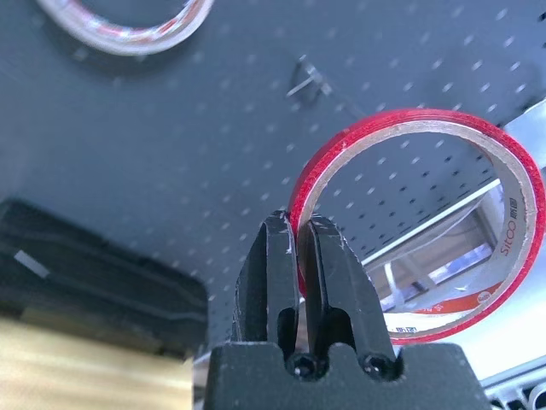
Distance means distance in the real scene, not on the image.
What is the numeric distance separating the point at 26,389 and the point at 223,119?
0.226 metres

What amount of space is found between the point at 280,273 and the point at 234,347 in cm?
3.1

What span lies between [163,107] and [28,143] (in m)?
0.099

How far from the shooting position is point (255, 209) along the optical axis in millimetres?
325

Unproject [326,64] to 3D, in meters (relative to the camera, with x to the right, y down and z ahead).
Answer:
(0.043, -0.102, 0.248)

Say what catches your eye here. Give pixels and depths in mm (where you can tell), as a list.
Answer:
- bare metal hook (312, 81): 254 mm
- thin red tape ring (409, 119)

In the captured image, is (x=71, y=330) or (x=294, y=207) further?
(x=71, y=330)

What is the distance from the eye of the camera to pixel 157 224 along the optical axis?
310mm

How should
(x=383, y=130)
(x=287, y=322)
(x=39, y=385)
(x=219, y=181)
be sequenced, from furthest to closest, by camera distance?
(x=219, y=181), (x=39, y=385), (x=383, y=130), (x=287, y=322)

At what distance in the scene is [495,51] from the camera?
26.9cm

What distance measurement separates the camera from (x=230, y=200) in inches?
12.25

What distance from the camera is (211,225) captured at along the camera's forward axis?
32.6 centimetres

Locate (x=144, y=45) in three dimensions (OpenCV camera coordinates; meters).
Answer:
(-0.073, -0.093, 0.201)

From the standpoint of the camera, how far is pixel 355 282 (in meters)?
0.089

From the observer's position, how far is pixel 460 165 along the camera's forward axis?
1.113 feet

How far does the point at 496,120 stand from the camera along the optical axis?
314mm

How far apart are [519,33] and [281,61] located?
19.0 cm
